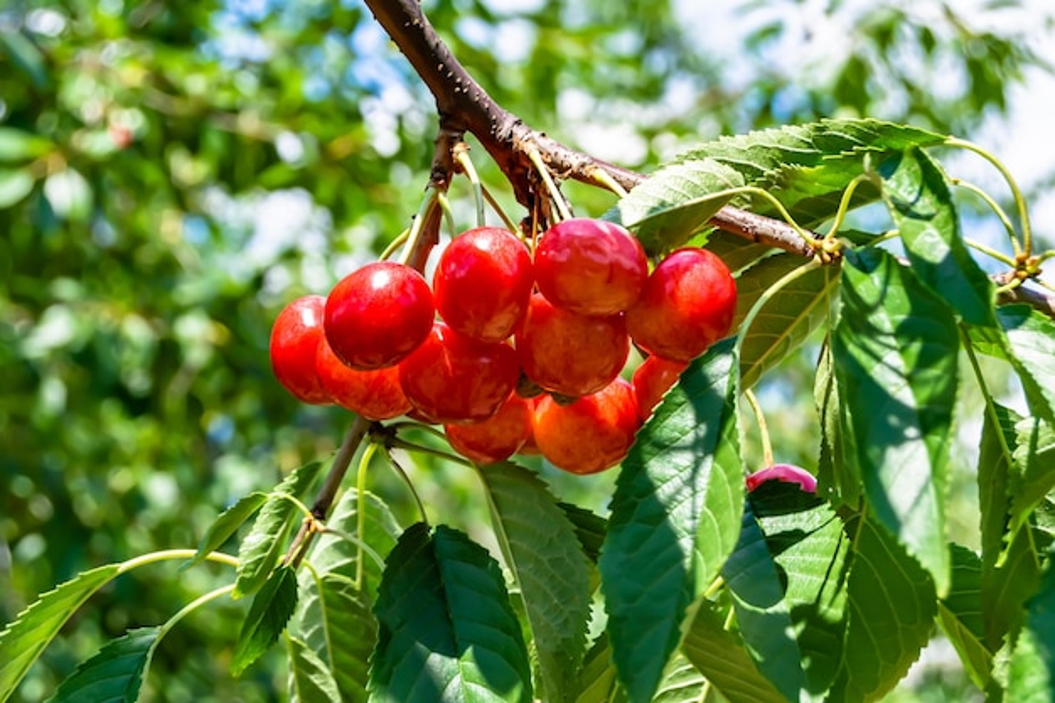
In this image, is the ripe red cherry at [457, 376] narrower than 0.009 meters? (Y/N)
N.
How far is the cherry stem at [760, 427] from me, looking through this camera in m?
0.41 meters.
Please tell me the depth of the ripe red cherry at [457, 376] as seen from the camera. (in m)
0.37 meters.
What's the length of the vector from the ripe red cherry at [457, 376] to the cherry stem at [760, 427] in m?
0.07 meters.
